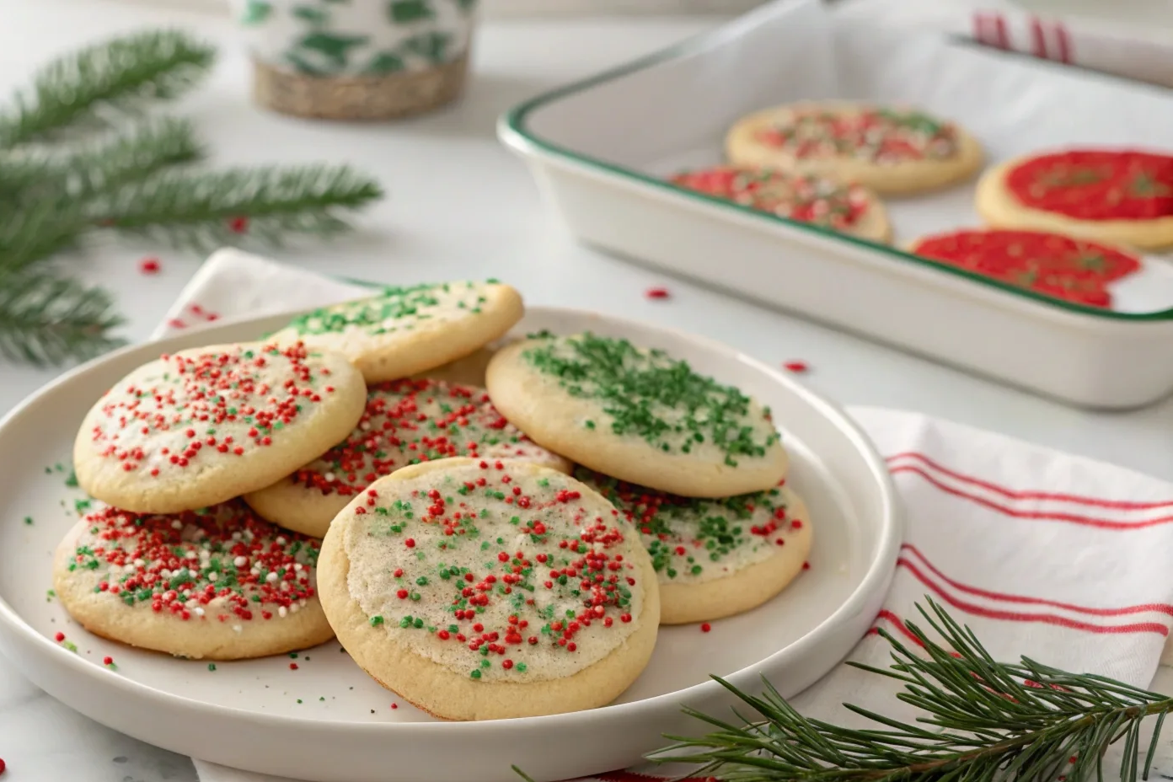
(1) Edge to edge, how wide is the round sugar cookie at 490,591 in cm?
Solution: Best guess: 8.7 centimeters.
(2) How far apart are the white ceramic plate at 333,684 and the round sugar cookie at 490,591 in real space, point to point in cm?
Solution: It's about 4.8 centimeters.
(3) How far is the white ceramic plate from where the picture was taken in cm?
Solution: 55.0 centimeters from the camera.
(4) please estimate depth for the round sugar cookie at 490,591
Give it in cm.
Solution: I'd say 53.9 centimeters.
